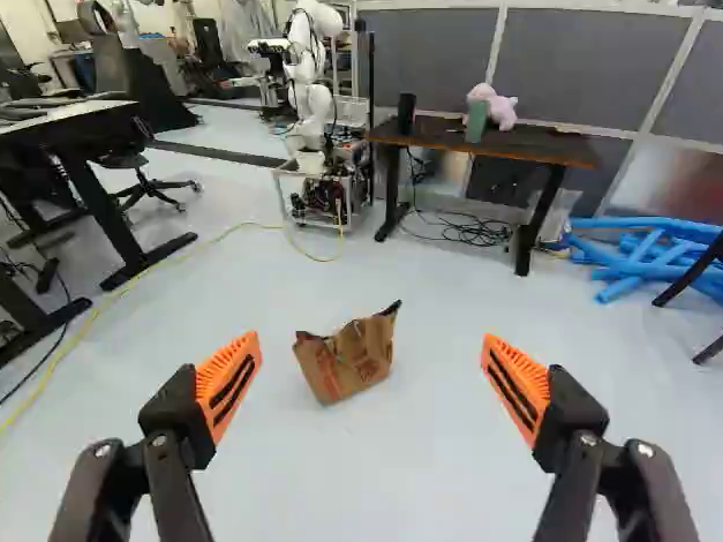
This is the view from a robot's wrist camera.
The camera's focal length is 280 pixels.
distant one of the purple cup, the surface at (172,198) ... not found
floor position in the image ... (436,479)
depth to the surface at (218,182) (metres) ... 2.57
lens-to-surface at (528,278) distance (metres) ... 1.47
